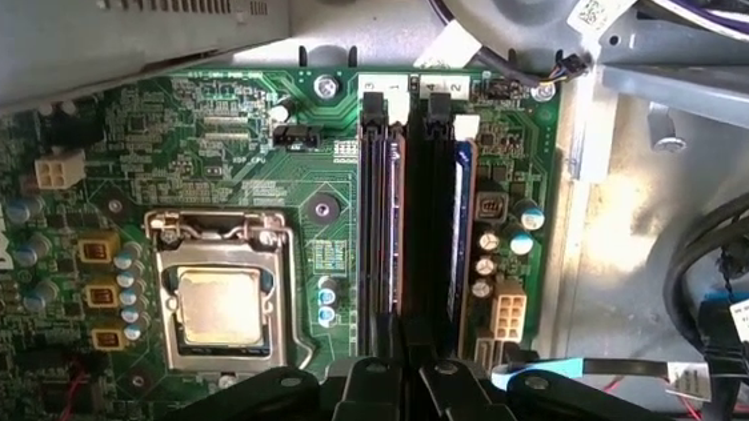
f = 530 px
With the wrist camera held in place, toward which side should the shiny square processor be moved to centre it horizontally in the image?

Right.

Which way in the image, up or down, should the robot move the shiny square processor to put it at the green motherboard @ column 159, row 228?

Up.

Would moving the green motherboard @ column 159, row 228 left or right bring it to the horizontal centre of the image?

Right.

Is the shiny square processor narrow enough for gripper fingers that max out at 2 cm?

No.

